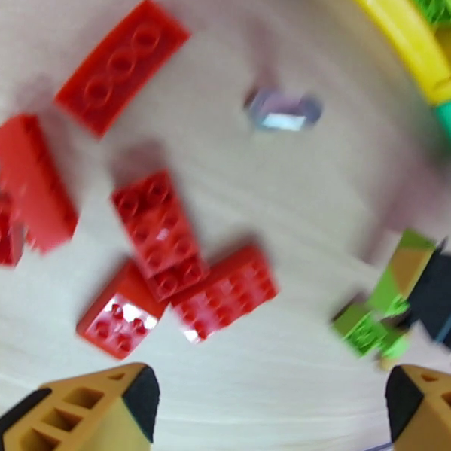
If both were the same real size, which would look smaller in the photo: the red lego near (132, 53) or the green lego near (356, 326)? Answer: the green lego
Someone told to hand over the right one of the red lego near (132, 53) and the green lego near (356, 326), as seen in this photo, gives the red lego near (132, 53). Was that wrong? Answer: yes
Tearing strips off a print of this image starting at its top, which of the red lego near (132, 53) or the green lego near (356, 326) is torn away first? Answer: the red lego
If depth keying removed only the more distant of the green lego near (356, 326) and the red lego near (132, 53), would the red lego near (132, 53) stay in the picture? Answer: yes
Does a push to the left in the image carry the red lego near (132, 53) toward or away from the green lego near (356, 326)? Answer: away from
